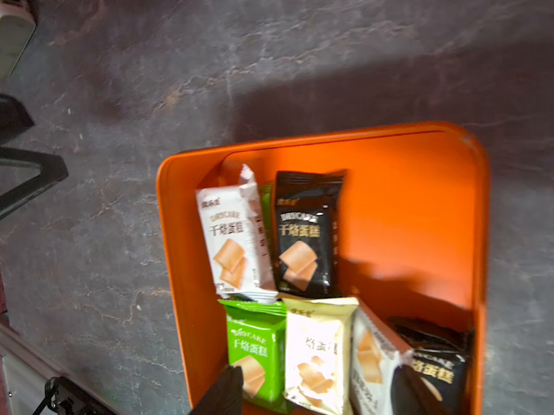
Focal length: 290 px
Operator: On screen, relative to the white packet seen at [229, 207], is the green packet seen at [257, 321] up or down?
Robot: down
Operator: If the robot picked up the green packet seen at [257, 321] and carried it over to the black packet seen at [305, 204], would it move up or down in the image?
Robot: up
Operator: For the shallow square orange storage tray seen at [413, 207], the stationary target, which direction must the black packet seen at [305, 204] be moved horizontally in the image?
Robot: right
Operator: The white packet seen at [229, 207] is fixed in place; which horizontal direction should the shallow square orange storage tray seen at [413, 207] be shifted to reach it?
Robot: left
